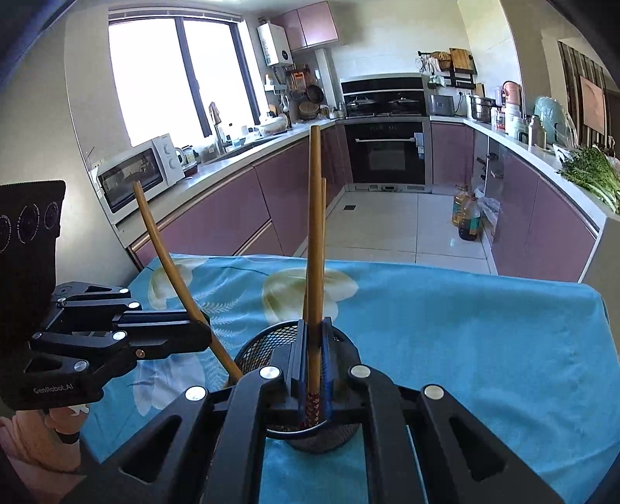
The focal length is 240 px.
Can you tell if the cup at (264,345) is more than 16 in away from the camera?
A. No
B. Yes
A
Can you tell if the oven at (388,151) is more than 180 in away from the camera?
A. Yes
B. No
B
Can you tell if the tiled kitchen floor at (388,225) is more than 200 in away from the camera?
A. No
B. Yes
A
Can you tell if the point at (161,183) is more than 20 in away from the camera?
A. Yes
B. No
A
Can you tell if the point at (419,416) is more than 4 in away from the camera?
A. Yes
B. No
B
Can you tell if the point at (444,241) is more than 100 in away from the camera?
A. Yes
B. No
B
